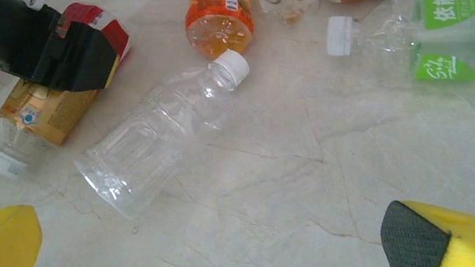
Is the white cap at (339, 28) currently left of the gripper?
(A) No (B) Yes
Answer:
(A) No
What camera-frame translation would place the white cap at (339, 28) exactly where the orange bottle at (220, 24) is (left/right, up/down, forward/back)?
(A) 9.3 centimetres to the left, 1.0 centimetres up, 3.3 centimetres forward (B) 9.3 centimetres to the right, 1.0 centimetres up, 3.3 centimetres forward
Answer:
(A) 9.3 centimetres to the left, 1.0 centimetres up, 3.3 centimetres forward
